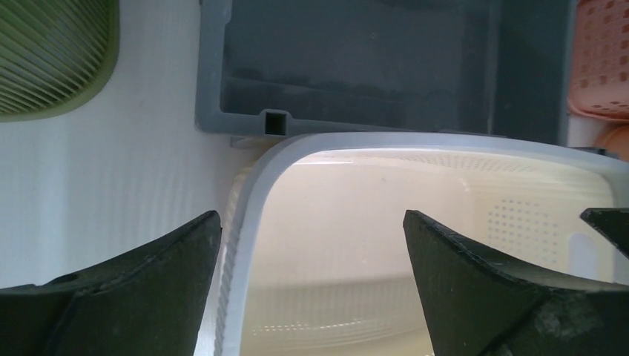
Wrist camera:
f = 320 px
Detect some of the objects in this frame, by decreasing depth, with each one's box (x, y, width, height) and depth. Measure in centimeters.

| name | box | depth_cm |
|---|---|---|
| orange plastic object | [568, 0, 61, 121] | 47.7 |
| cream plastic basket | [215, 133, 414, 223] | 37.8 |
| dark gray plastic bin | [196, 0, 380, 145] | 34.4 |
| green plastic basket | [0, 0, 119, 122] | 22.5 |

